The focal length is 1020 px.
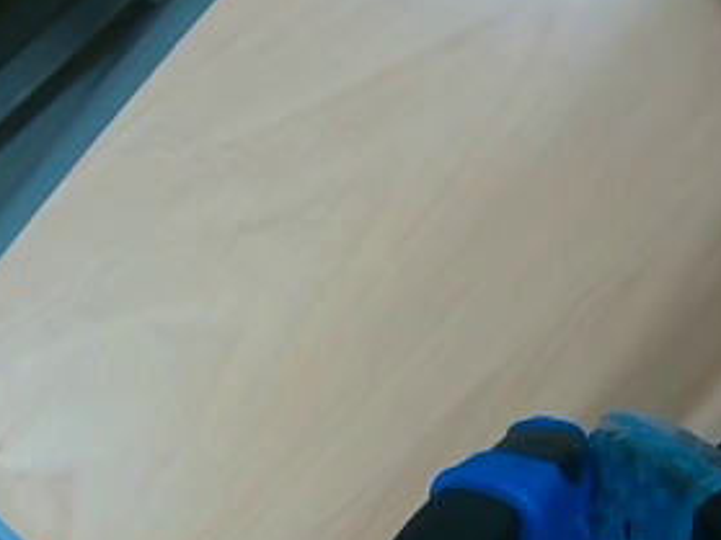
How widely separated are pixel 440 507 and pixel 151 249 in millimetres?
177

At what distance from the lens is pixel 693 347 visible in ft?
0.885

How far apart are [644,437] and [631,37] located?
0.167 metres

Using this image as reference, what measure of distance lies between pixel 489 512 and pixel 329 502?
18.0 centimetres

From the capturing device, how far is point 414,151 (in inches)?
10.43

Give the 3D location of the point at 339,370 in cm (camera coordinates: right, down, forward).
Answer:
(-0.5, 2.7, 27.1)

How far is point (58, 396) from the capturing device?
0.271 meters

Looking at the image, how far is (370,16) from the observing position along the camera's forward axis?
262mm

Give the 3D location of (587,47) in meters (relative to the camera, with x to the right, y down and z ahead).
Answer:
(0.058, -0.056, 0.262)

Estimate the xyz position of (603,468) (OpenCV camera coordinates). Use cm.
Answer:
(3.0, 2.5, 12.4)

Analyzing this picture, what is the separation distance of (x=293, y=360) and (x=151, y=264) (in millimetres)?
43

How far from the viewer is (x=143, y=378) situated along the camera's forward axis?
0.271 m

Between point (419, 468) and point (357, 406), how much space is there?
0.079 ft

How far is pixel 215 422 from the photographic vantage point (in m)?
0.272

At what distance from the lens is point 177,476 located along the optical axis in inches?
10.78

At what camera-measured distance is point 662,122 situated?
0.264 meters

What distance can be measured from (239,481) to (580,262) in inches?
4.27

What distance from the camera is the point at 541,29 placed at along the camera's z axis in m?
0.262
